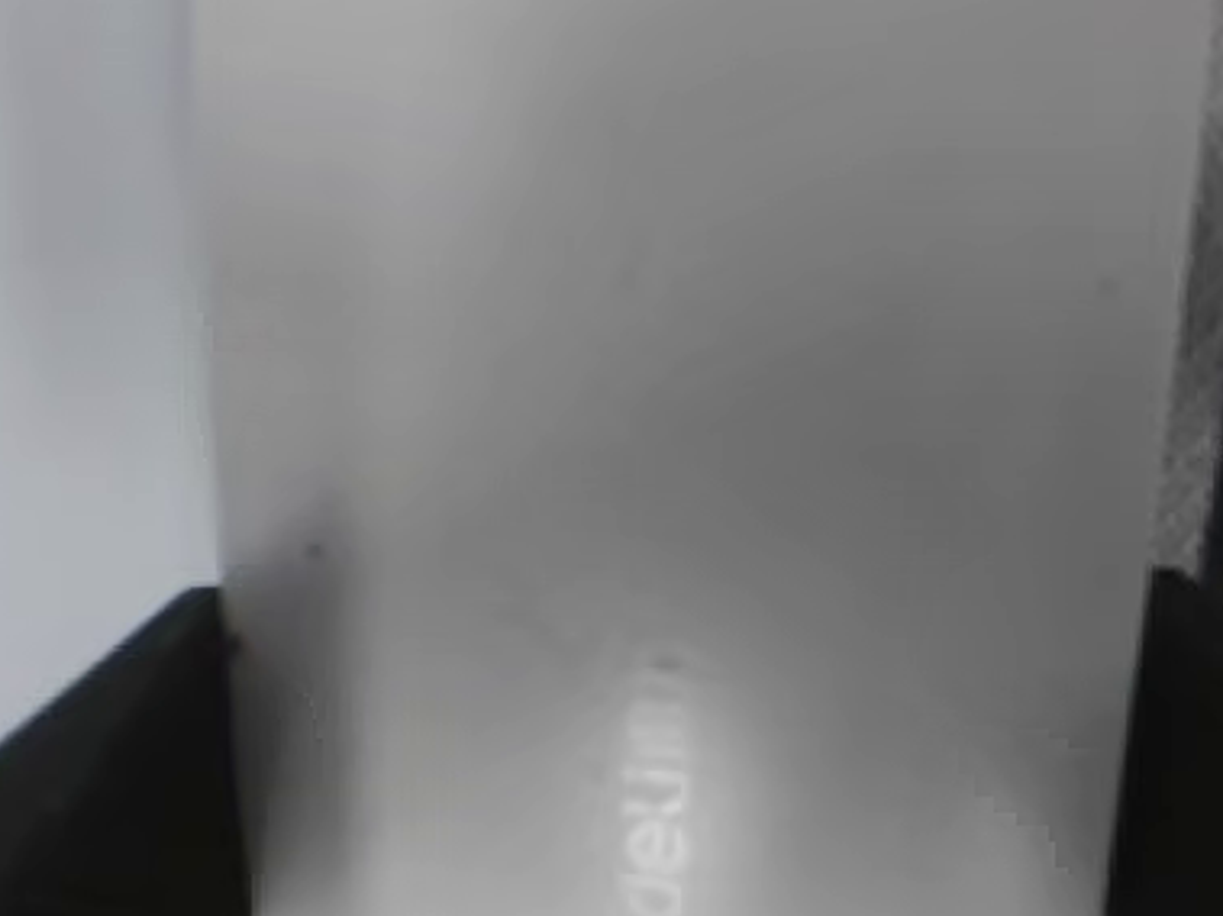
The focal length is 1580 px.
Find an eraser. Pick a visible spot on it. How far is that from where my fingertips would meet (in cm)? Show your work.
Where the fingertips would meet: at (673, 682), depth ≈ 12.1 cm
Eraser: at (685, 443), depth ≈ 9.9 cm
Forward = object depth − fingertip depth = 9.9 − 12.1 = -2.2 cm
Right of the fingertips ≈ 0.1 cm
Down from the fingertips ≈ -2.0 cm
Straight-line distance = √(forward² + right² + down²) = √((-2.2)² + 0.1² + (-2.0)²) = 3.0 cm
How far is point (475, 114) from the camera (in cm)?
9.4
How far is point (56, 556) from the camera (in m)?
0.155
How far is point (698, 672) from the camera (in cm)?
10.3
